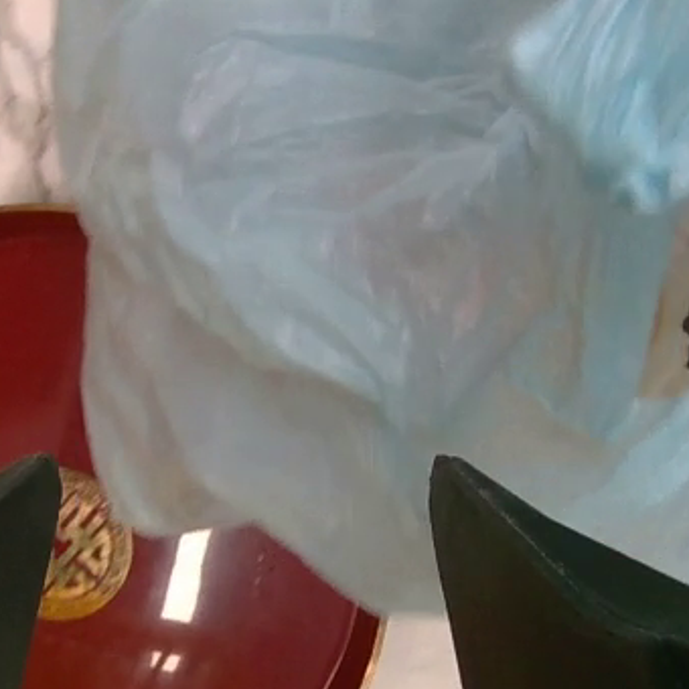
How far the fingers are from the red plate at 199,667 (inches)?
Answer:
9.7
